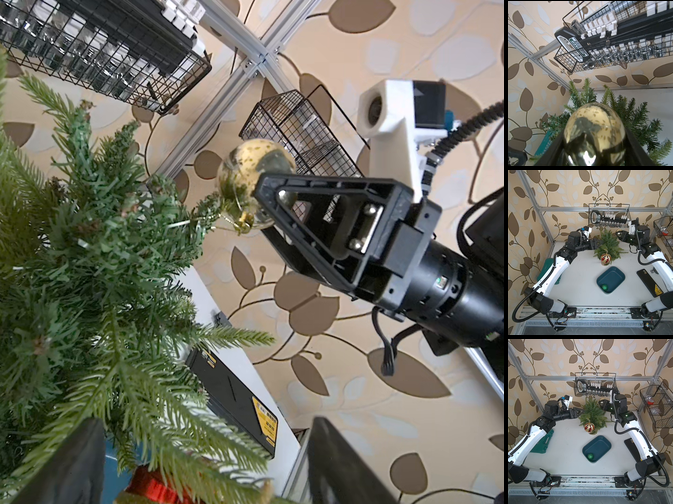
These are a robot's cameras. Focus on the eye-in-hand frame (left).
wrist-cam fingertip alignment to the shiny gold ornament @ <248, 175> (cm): 3 to the right and 4 up
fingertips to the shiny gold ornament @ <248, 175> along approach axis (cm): 15
